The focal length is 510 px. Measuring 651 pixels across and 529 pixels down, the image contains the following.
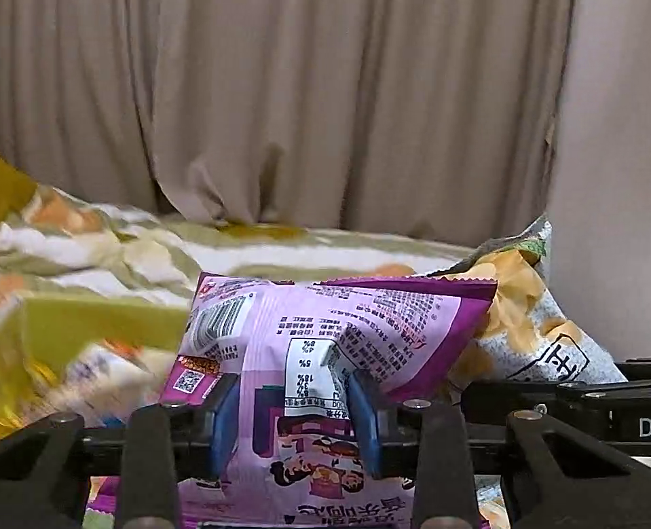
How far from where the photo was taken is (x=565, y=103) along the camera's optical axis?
141.6 centimetres

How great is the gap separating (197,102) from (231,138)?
0.139 metres

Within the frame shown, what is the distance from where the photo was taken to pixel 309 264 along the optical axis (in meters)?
1.225

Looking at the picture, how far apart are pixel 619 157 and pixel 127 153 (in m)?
1.399

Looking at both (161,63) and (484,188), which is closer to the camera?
(161,63)

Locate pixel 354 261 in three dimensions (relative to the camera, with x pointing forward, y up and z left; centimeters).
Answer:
(125.7, 0.7, -7.2)

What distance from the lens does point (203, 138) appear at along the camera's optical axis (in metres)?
1.373

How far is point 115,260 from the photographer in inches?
42.90

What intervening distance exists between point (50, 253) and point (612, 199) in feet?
4.668

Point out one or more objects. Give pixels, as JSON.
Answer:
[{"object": "purple snack bag", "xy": [325, 333]}, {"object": "chip bag", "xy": [542, 333]}]

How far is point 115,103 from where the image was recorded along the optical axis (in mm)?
1334

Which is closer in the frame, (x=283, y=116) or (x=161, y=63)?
(x=161, y=63)

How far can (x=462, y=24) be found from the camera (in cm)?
132.1

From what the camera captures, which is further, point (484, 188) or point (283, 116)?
point (484, 188)

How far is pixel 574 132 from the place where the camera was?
137.6 cm

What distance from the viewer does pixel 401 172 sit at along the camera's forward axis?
1542 millimetres

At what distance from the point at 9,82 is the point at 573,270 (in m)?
1.798

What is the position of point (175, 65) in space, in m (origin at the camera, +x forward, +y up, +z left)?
(1.235, 0.532, 0.394)
